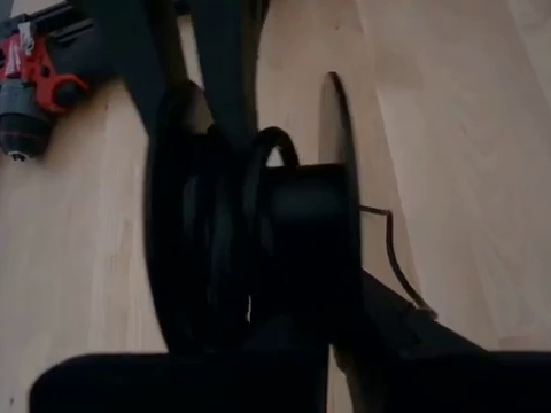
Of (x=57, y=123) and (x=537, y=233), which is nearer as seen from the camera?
(x=537, y=233)

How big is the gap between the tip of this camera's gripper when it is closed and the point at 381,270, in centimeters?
19.3

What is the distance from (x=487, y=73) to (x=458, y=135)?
6.5cm

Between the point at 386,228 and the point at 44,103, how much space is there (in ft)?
1.326

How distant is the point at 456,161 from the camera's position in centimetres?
29.5

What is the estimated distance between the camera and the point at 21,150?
433 millimetres

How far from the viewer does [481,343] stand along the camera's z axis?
0.248 metres

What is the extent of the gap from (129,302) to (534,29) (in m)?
0.440

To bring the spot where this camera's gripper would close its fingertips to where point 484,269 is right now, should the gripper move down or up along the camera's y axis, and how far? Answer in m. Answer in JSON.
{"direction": "down", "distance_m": 0.026}

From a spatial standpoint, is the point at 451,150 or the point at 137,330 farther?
the point at 137,330

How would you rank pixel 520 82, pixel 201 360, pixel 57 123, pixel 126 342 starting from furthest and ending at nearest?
pixel 57 123, pixel 126 342, pixel 520 82, pixel 201 360

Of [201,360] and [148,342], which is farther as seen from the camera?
[148,342]

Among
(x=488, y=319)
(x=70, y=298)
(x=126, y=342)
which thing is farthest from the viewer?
(x=70, y=298)

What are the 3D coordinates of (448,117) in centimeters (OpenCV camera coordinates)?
(14.8, -7.6, 31.0)

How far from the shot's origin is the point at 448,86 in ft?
1.046

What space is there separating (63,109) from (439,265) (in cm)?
44.5

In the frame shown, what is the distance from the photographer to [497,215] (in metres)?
0.271

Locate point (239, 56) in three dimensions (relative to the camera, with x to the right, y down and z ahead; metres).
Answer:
(-0.008, -0.033, 0.083)

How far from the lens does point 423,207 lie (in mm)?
292

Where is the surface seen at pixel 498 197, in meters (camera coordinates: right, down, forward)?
(0.172, -0.007, 0.275)

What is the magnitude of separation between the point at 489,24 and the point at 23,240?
52.4 cm

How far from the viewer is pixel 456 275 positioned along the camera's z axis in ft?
0.876

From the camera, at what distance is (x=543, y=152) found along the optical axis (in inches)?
10.80

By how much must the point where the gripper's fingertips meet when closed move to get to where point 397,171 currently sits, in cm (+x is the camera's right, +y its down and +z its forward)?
(8.7, -5.0, 20.0)

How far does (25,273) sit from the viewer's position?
1.337ft

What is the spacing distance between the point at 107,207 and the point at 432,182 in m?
0.323

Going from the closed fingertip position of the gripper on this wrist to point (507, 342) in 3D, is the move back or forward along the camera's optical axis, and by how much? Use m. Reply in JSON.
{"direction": "forward", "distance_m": 0.134}
